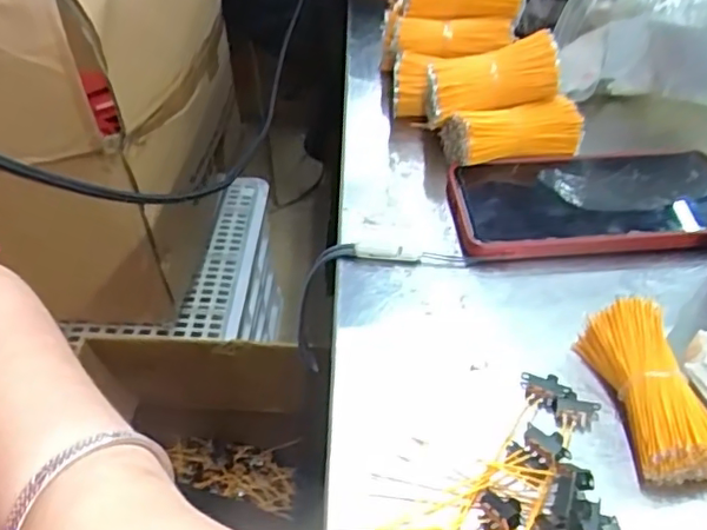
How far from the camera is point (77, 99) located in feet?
2.026

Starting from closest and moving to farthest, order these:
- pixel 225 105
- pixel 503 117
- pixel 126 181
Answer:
1. pixel 503 117
2. pixel 126 181
3. pixel 225 105

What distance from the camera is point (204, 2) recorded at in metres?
0.790

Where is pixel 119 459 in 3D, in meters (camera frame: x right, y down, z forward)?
(-0.078, 0.065, 0.219)

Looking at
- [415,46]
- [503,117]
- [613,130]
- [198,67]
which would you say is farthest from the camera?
[198,67]

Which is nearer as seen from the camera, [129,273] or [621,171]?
[621,171]

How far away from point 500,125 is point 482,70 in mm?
39

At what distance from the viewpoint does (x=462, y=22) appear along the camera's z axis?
1.525ft

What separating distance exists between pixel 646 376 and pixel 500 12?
0.927ft

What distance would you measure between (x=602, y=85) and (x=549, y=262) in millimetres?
186

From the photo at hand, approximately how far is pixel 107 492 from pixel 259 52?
1.034m

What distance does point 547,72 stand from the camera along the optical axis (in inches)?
16.29

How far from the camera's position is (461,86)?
41.7 centimetres

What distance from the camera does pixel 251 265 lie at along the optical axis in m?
1.058

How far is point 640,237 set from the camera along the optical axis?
36.9 cm

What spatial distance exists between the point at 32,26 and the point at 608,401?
54.7 cm

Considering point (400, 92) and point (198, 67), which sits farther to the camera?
point (198, 67)

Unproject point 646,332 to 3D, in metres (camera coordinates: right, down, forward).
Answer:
(0.132, 0.031, 0.298)

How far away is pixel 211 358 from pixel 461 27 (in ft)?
1.599

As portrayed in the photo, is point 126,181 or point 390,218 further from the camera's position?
point 126,181

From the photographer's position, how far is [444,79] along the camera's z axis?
41.6 cm

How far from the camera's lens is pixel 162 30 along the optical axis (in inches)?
27.81

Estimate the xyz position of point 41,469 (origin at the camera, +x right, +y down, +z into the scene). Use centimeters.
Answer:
(-10.1, 6.6, 21.3)
